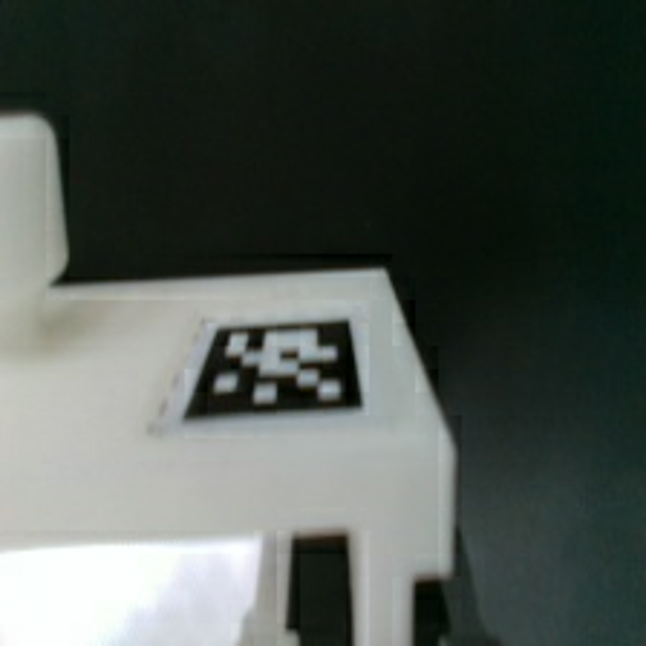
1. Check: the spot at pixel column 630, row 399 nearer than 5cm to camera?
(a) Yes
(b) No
b
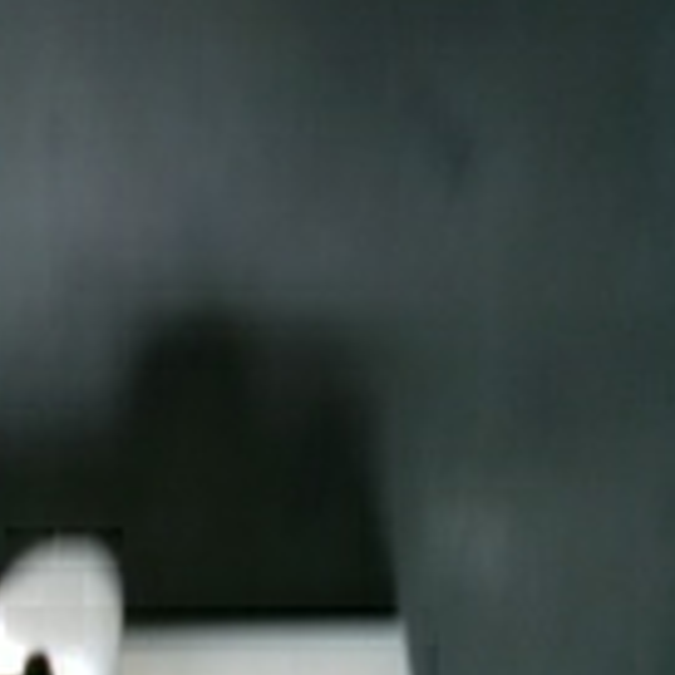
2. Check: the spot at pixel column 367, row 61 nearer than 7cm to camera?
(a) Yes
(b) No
b
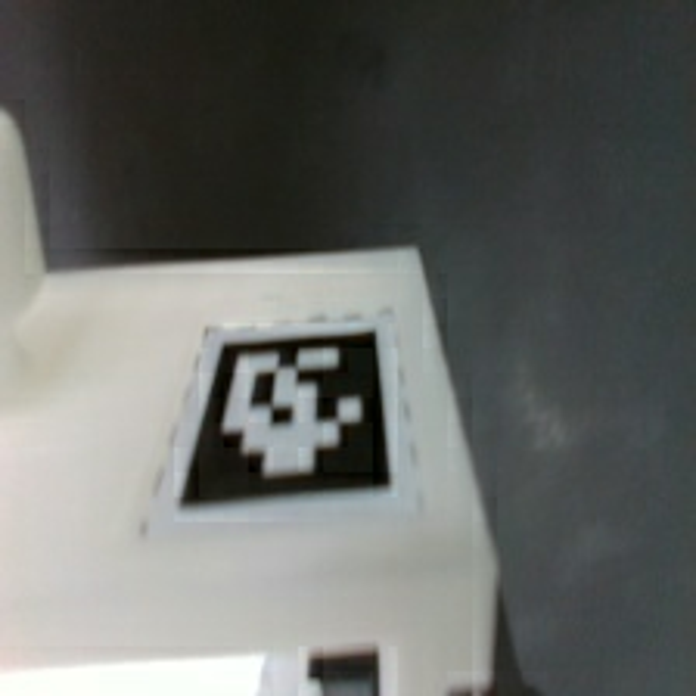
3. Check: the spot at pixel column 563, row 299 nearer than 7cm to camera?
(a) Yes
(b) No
b
